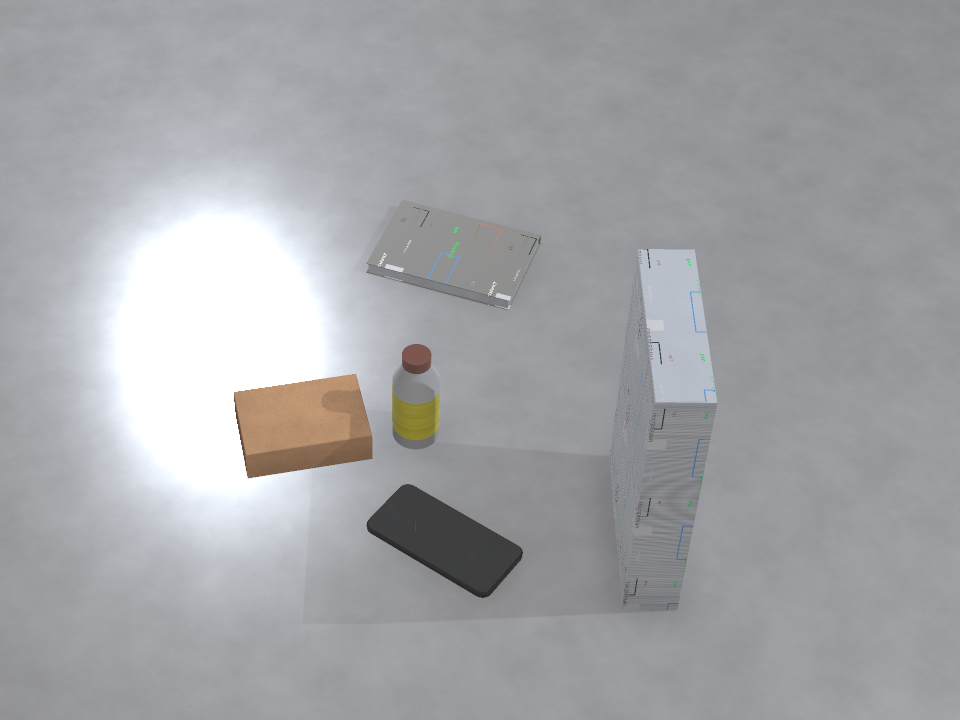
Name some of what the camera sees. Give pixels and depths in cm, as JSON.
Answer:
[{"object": "phone", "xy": [445, 540], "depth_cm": 178.3}, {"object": "book", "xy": [454, 254], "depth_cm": 206.2}]

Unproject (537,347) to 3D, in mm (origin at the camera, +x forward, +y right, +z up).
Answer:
(1984, 64, 14)

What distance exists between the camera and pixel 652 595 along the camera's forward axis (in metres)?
1.725

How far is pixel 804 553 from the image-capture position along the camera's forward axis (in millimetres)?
1798

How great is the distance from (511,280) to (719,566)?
439mm

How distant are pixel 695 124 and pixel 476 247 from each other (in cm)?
37.8

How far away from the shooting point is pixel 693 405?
5.011 ft

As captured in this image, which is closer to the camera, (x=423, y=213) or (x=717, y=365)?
(x=717, y=365)

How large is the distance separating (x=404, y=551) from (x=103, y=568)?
0.296m

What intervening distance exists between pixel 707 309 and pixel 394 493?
1.476 feet

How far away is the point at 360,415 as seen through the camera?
185.5cm

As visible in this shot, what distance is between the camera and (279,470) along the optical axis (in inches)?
72.51

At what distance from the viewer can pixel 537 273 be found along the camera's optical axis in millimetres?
2066

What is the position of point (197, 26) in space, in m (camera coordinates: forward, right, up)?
(2.372, -0.375, 0.443)

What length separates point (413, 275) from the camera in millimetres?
2035

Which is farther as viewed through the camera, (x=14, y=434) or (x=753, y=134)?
(x=753, y=134)

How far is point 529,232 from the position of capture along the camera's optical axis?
6.864ft
